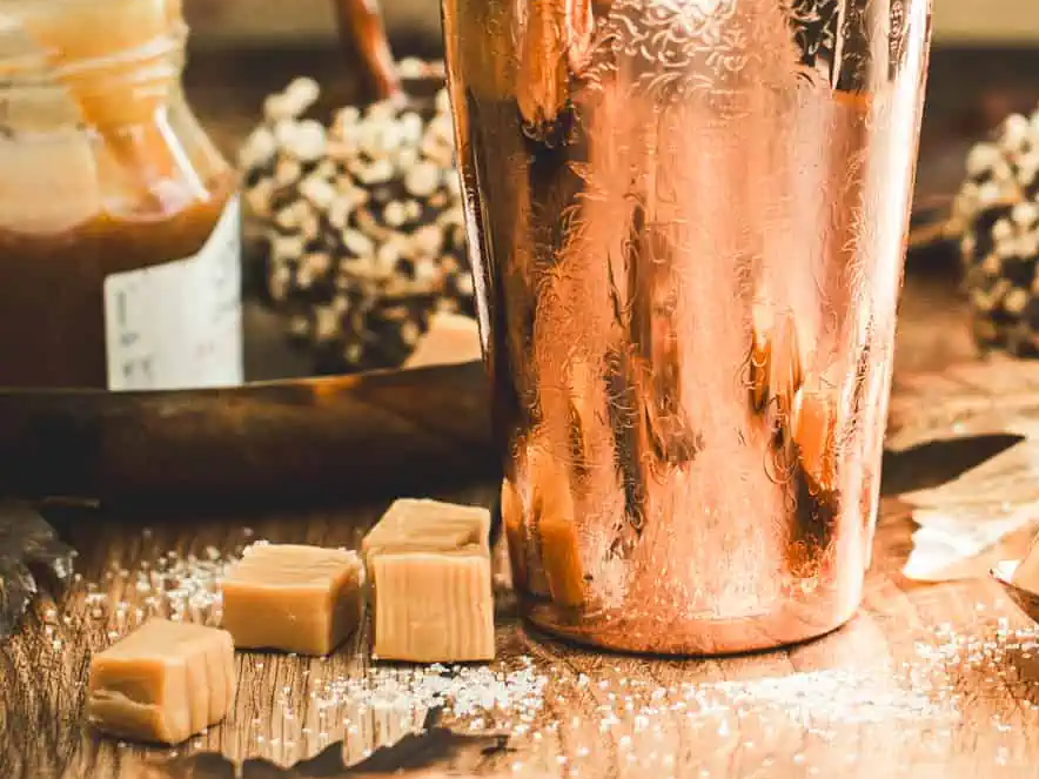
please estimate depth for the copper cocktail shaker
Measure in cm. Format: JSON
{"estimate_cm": 59.6}

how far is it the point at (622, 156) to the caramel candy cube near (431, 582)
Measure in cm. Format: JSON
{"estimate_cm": 8.2}

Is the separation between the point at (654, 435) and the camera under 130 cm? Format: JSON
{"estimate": true}

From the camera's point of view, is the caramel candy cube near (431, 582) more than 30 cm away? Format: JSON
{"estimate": true}

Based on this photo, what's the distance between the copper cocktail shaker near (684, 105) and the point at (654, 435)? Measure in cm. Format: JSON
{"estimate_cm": 6.0}

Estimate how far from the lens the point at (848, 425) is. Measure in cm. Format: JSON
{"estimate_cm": 62.2}

